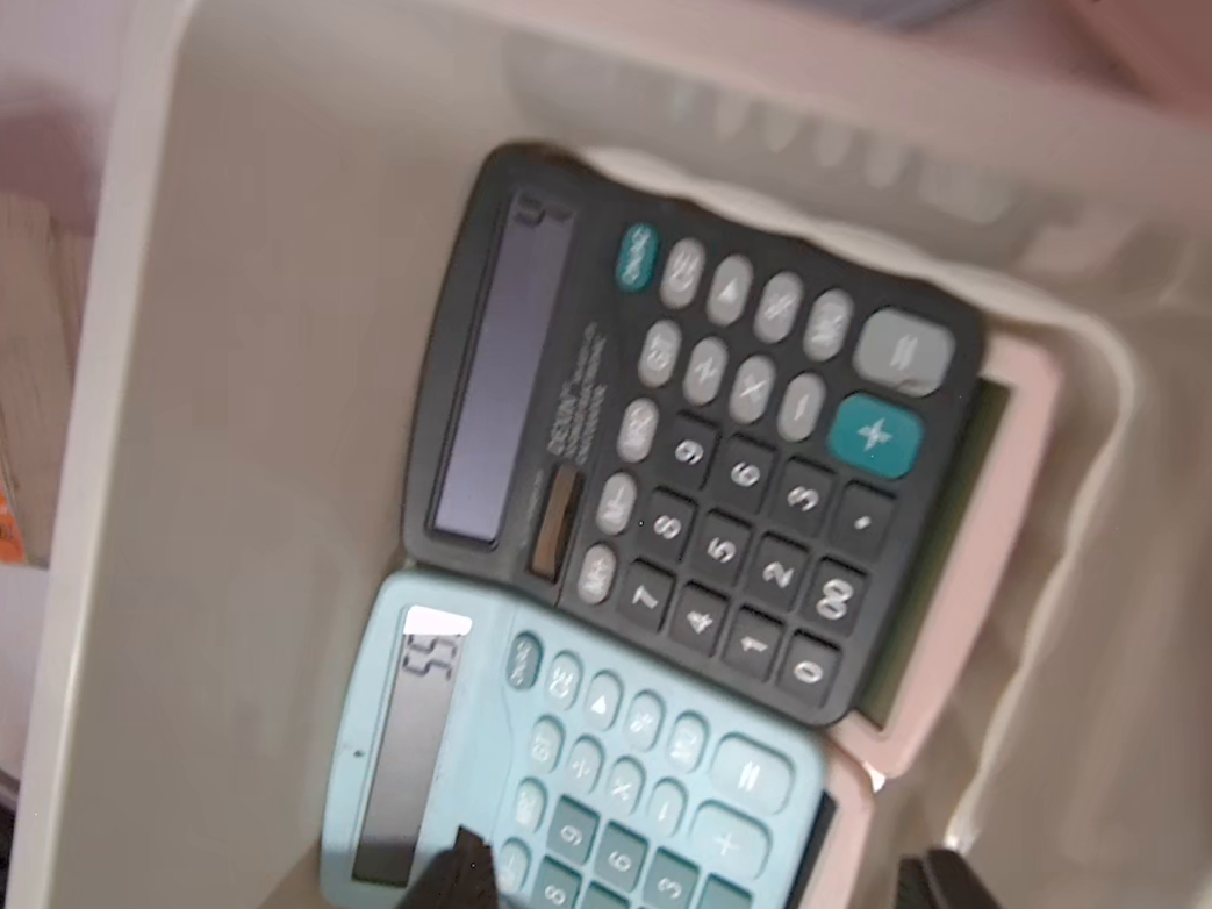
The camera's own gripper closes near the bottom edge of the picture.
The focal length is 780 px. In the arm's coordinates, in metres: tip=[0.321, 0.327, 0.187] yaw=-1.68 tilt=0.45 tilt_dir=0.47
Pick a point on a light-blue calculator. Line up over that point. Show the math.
Light-blue calculator: pixel (588, 817)
Going straight down, the gripper lands at: (834, 607)
Error right in the image ~ -0.076 m
Error up in the image ~ -0.070 m
Image right, in the arm's axes = (cos(yaw), sin(yaw)) = (cos(-1.68), sin(-1.68)) = (-0.109, -0.994)
Image up, in the arm's axes = (-sin(yaw), cos(yaw)) = (0.994, -0.109)
Move = error right * image right + error up * image up = -0.076 * (-0.109, -0.994) + (-0.070) * (0.994, -0.109) = (-0.061, 0.083) m
Target = tip + move = (0.321, 0.327) + (-0.061, 0.083) = (0.260, 0.410) m
Distance to move = sqrt((-0.061)**2 + 0.083**2) = 0.103 m
Already lined up (within 0.02 m)? 0.103 >= 0.02, so no
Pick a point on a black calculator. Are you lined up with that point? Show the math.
Black calculator: pixel (695, 431)
Going straight down, the gripper lands at: (834, 607)
Error right in the image ~ -0.039 m
Error up in the image ~ 0.045 m
Image right, in the arm's axes = (cos(yaw), sin(yaw)) = (cos(-1.68), sin(-1.68)) = (-0.109, -0.994)
Image up, in the arm's axes = (-sin(yaw), cos(yaw)) = (0.994, -0.109)
Move = error right * image right + error up * image up = -0.039 * (-0.109, -0.994) + 0.045 * (0.994, -0.109) = (0.049, 0.034) m
Target = tip + move = (0.321, 0.327) + (0.049, 0.034) = (0.370, 0.361) m
Distance to move = sqrt(0.049**2 + 0.034**2) = 0.060 m
Lined up (within 0.02 m)? 0.060 >= 0.02, so no
